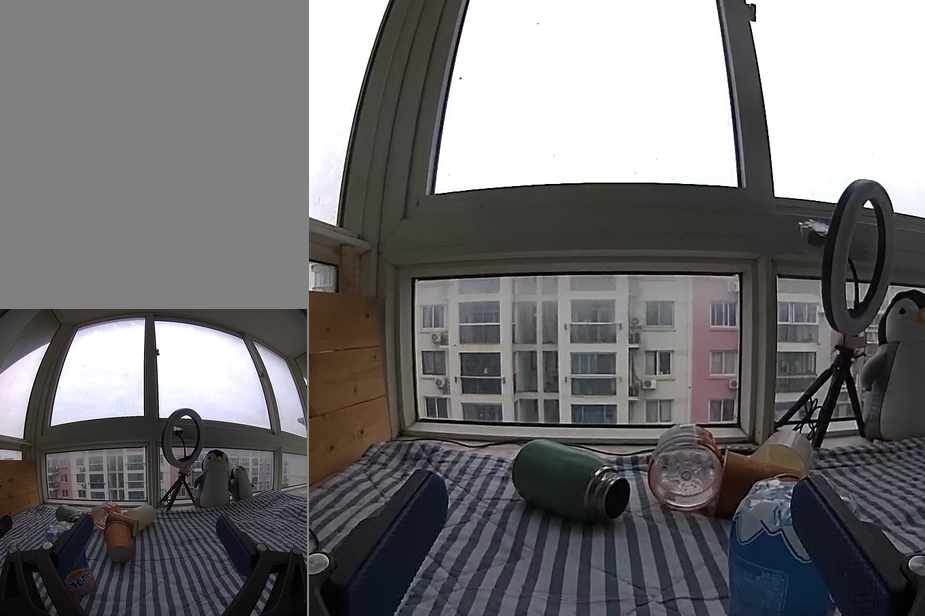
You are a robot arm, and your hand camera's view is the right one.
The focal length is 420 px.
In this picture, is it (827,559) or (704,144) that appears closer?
(827,559)

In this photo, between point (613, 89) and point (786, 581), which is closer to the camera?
point (786, 581)

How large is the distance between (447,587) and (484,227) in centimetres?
60.8

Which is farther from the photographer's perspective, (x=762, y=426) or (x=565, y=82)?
(x=565, y=82)

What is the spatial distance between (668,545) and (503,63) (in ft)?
2.992

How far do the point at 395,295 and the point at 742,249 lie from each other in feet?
2.167

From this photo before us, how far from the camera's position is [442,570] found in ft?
0.918

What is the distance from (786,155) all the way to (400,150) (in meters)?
0.779

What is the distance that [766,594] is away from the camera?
0.152m

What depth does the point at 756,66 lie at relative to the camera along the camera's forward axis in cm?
74.8

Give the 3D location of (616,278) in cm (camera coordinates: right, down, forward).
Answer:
(-0.1, -5.6, 78.6)

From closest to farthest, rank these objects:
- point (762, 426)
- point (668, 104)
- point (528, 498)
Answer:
1. point (528, 498)
2. point (762, 426)
3. point (668, 104)

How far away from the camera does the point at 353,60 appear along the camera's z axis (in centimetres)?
63.3

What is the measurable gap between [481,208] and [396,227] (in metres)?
0.180

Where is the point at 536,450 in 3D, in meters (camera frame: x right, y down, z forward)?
(-0.092, 0.160, 0.449)

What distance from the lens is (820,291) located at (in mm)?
763

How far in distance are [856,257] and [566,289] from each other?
1.820 feet

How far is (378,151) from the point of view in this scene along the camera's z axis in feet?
2.340

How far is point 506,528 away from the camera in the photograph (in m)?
0.371

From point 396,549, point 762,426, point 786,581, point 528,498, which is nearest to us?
point 396,549

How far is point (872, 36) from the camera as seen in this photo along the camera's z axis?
78.8cm

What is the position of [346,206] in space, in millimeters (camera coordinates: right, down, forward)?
(-523, -210, 677)

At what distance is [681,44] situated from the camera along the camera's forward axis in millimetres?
771
